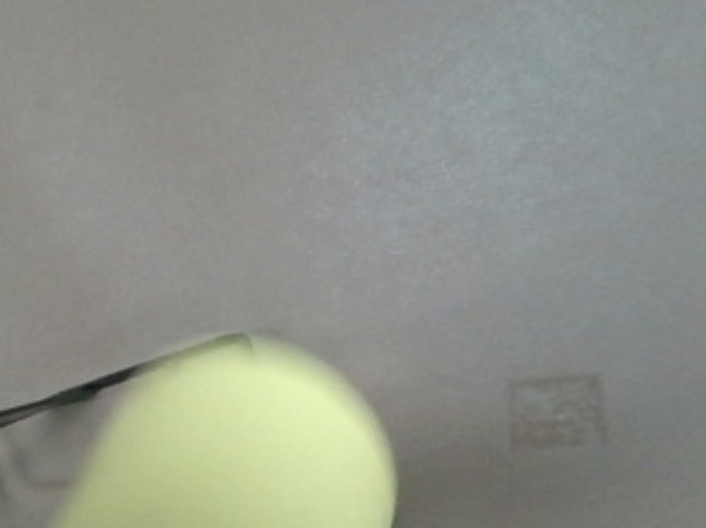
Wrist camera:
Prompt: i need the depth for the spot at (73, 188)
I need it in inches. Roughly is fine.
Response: Roughly 13 in from the viewpoint.

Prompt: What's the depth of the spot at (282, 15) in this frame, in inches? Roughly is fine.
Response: Close to 13 in.

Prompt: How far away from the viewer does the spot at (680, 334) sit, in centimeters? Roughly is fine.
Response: About 31 cm from the camera.

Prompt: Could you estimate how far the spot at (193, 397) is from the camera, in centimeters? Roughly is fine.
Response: Depth: 20 cm.

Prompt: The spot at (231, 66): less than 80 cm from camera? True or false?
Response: true

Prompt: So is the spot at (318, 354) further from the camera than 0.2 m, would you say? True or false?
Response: true

